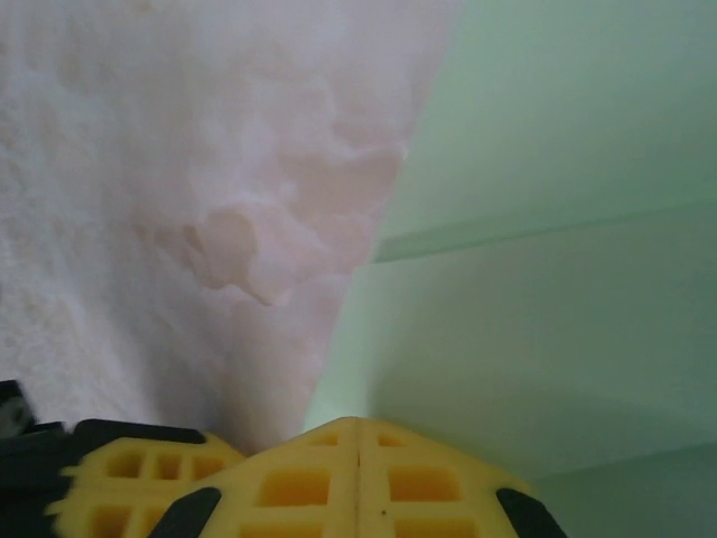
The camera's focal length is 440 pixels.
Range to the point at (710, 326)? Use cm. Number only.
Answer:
6.2
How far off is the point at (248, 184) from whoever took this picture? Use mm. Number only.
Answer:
121
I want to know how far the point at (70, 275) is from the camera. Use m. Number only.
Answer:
0.231
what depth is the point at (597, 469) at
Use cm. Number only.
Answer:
7.7
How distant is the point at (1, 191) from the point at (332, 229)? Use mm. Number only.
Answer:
288
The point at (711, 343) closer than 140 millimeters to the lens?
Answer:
yes
